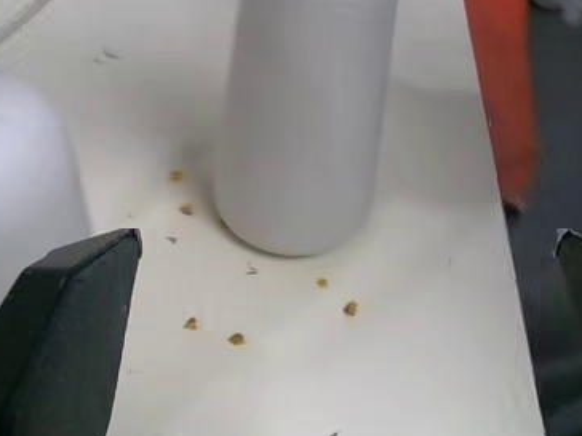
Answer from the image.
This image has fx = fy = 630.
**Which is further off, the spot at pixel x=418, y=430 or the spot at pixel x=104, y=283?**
the spot at pixel x=418, y=430

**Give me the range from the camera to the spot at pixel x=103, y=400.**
3.4 inches

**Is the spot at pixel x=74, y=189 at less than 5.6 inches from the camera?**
no

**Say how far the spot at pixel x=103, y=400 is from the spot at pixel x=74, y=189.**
6.8 inches

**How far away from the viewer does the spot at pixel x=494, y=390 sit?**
10.8 inches

